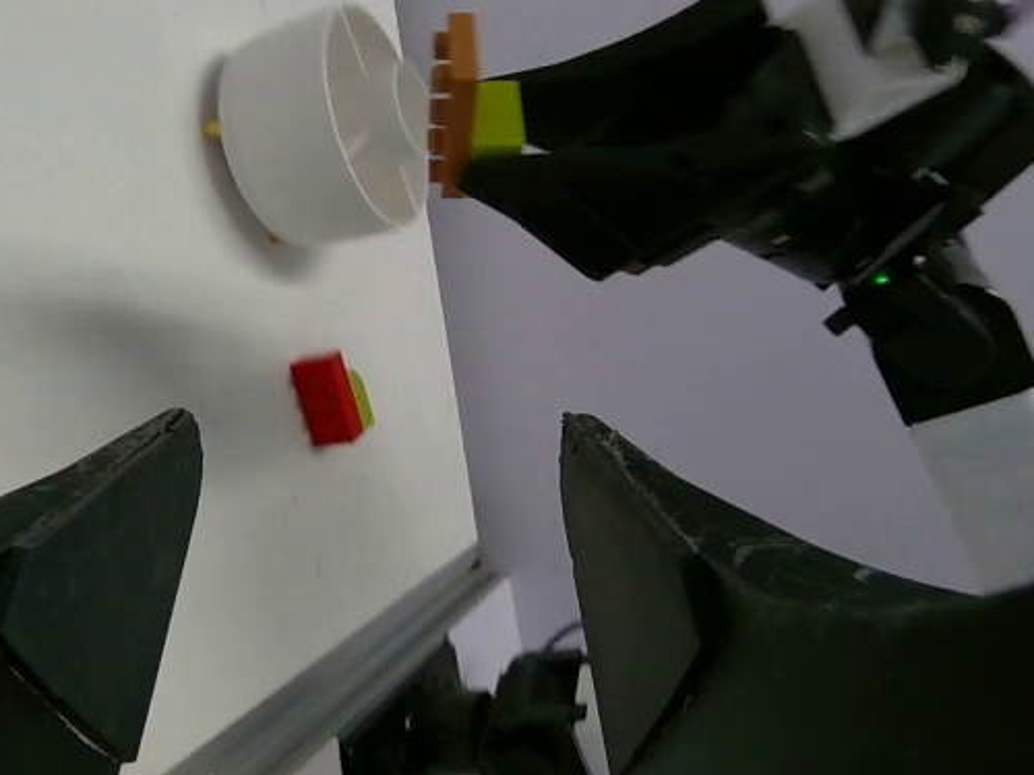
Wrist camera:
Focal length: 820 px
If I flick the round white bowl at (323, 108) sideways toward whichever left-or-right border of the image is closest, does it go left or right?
Left.
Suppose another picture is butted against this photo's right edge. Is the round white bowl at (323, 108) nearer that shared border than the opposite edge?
No.
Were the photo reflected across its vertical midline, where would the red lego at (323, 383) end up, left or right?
Right.
